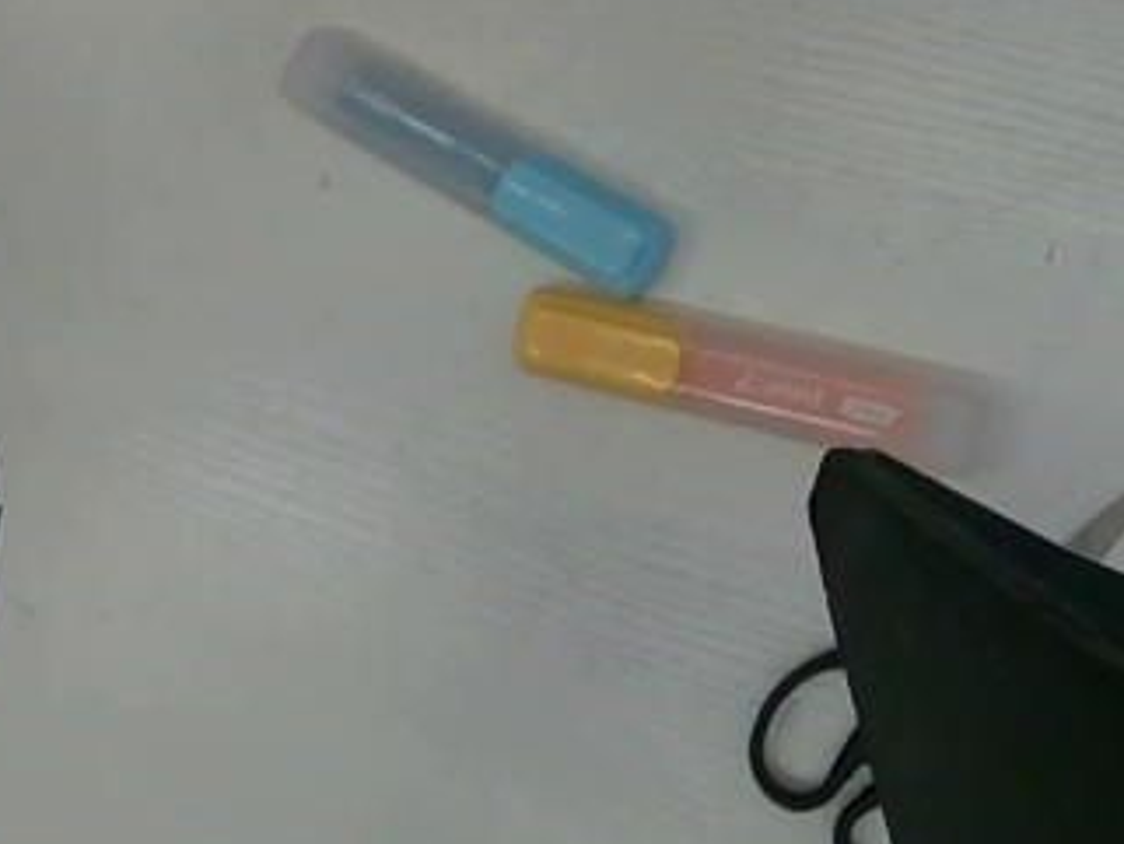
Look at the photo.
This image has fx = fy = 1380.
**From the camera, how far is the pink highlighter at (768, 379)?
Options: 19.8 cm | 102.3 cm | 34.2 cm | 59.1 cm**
34.2 cm

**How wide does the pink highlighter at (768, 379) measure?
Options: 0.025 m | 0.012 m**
0.025 m

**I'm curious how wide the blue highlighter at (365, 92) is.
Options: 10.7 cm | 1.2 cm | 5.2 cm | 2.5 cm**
2.5 cm

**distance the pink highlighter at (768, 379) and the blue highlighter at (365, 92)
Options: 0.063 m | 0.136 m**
0.136 m

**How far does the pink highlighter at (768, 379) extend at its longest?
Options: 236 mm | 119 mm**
119 mm

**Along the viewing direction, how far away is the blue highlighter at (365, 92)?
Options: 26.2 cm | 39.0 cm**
39.0 cm

